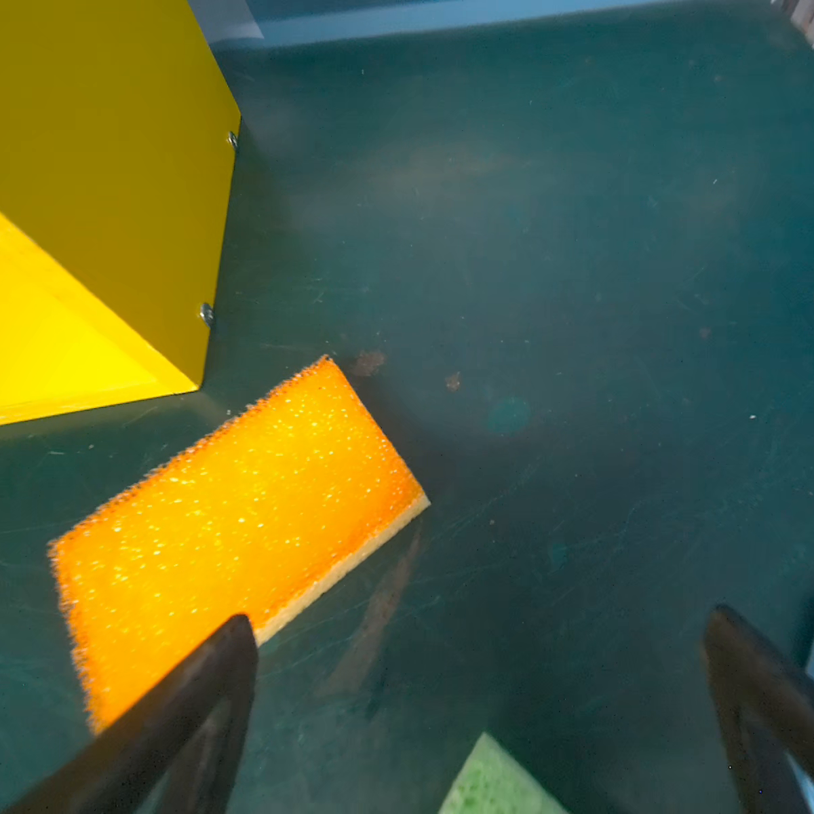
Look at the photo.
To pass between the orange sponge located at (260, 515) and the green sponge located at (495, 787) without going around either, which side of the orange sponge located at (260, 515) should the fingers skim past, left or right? right
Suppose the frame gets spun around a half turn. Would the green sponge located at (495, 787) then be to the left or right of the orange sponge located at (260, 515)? left
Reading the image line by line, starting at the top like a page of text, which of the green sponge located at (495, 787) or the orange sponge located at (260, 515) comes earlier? the orange sponge
